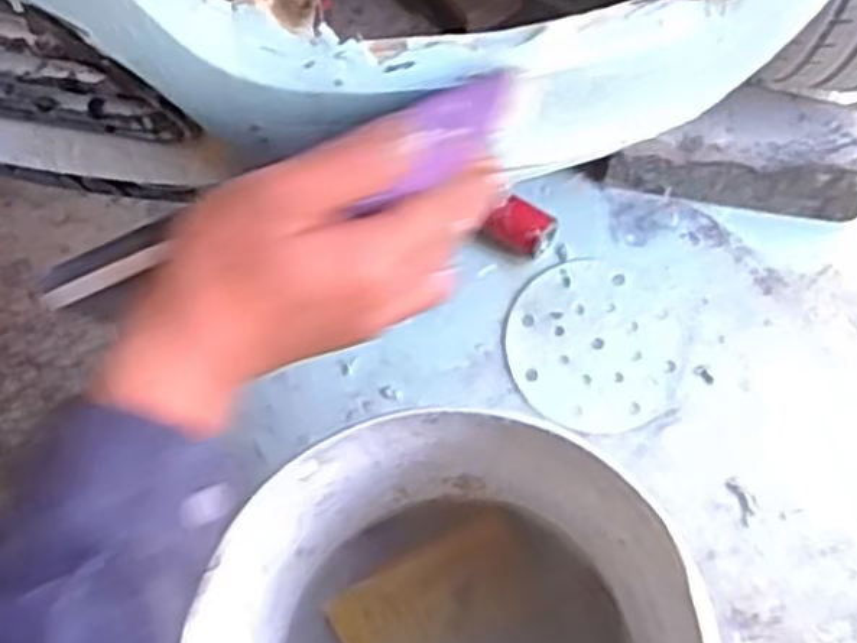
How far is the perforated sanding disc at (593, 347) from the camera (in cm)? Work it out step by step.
Opposite edges: (502, 347), (685, 347)
Real span ≈ 14.3 cm
Span in the image = 685 - 502 = 183 px
Focal length ≈ 990 px
Depth = focal length · real span / span in the image = 990 · 14.3 / 183 = 77.4 cm
